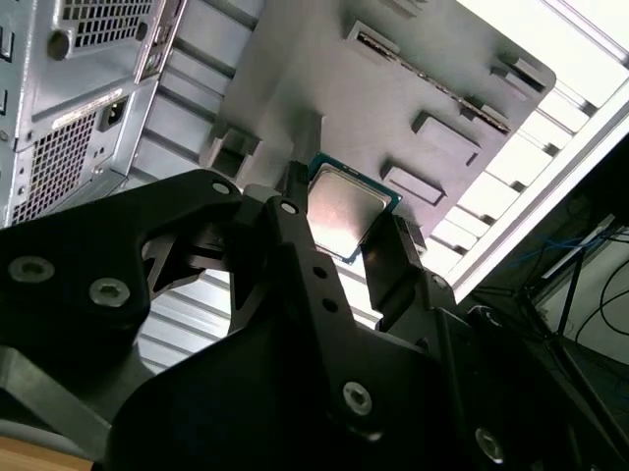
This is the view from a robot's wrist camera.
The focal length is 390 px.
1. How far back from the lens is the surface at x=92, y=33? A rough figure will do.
It's 17 cm away.
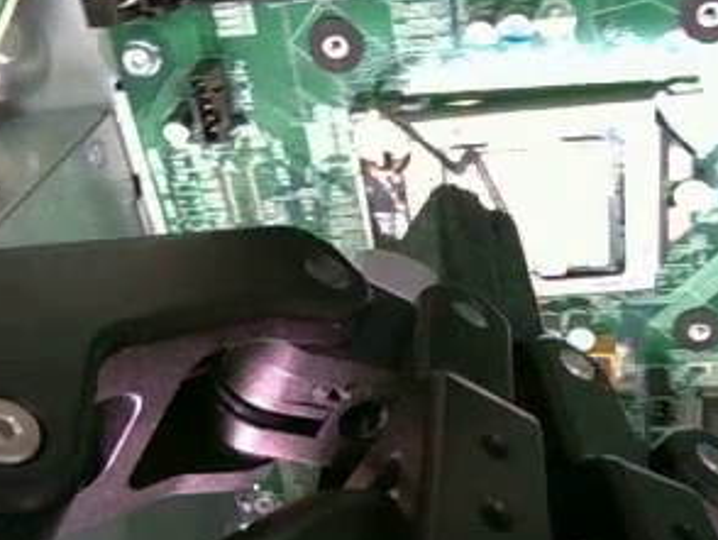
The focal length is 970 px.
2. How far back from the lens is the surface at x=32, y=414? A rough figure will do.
It's 7 cm away.
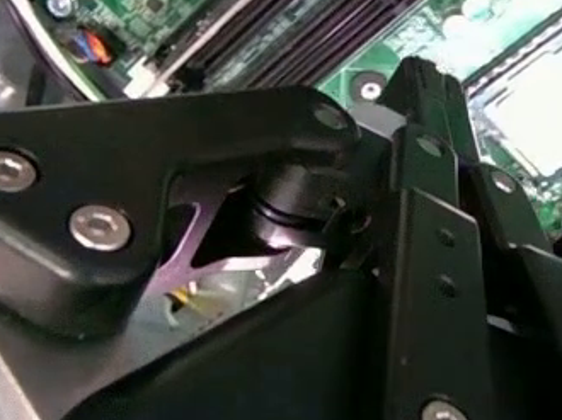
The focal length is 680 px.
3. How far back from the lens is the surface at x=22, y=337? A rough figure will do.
It's 8 cm away.
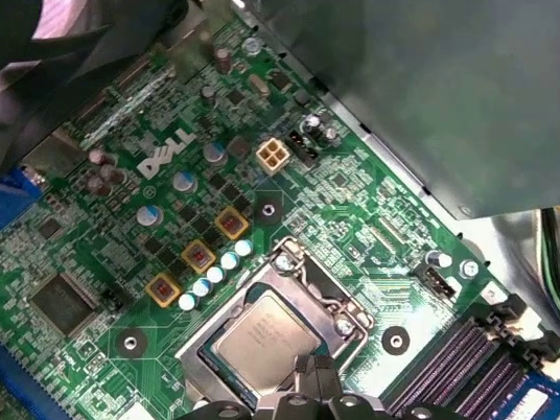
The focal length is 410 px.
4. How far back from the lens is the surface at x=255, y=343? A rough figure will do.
It's 16 cm away.
